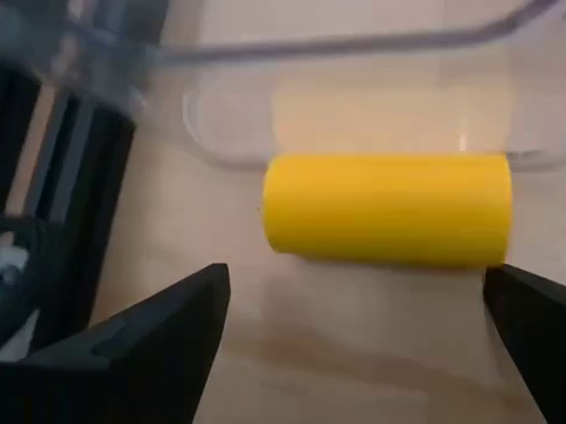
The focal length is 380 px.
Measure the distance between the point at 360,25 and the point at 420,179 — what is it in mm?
71

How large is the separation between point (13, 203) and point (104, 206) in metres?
0.032

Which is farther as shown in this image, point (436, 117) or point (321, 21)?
point (321, 21)

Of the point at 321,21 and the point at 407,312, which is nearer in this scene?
the point at 407,312

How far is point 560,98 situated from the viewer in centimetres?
10.5

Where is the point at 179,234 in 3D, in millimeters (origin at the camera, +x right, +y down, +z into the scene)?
(-36, 8, 138)

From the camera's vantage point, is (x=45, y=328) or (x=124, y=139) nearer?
(x=45, y=328)

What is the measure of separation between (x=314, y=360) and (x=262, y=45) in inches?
4.38

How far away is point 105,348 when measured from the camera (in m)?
0.065

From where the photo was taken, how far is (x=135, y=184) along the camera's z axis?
0.149 meters

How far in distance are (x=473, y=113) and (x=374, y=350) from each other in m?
0.078

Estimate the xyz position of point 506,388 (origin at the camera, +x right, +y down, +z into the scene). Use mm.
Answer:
(60, 47, 96)

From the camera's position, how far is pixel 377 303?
112 mm

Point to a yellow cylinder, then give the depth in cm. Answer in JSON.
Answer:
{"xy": [387, 211], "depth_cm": 9.0}

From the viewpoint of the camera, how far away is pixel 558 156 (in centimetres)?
10.3

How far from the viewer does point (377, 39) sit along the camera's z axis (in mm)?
128

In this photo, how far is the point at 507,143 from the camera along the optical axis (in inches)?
4.24

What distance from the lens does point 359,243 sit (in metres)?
0.095
